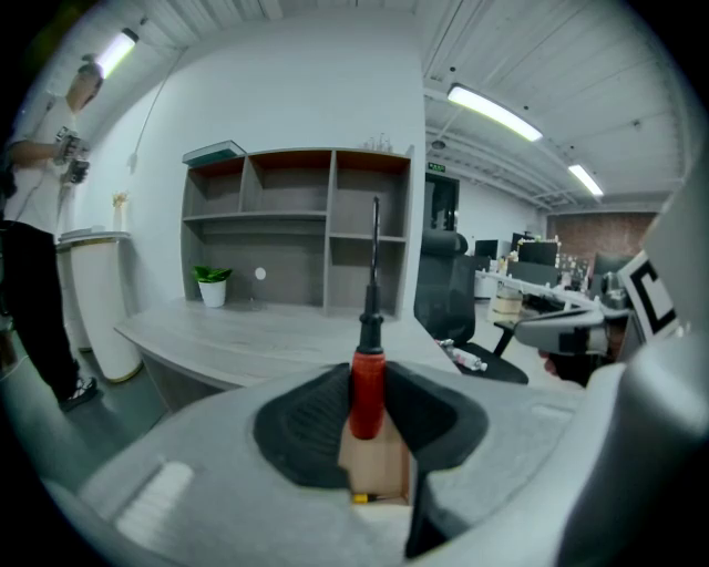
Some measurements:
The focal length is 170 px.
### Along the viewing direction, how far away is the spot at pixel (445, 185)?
302.6 centimetres

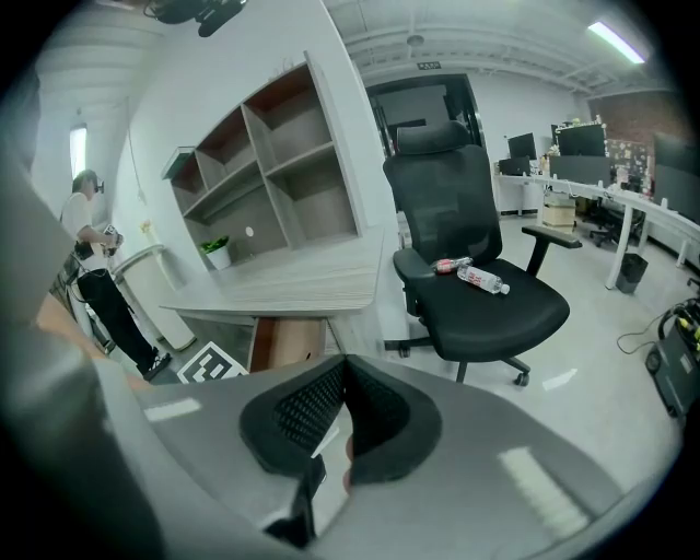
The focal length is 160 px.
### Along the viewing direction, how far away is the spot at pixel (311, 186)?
55.8 centimetres

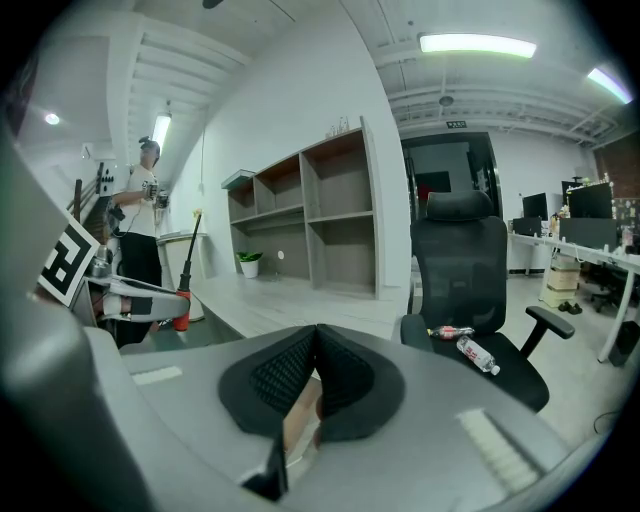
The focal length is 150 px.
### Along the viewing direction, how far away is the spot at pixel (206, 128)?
132.3 centimetres

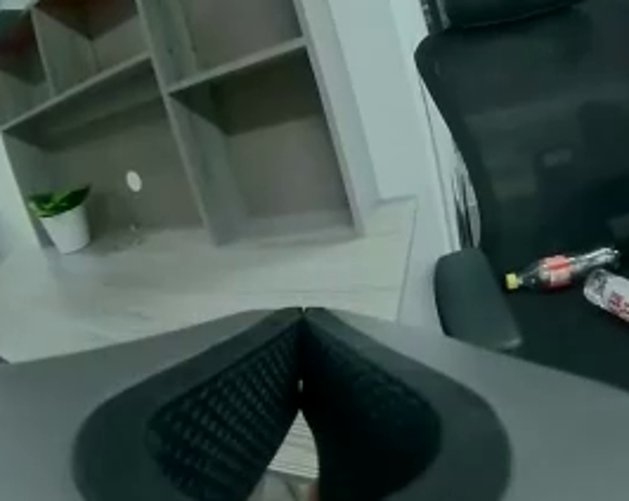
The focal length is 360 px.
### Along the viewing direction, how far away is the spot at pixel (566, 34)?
56.4 centimetres

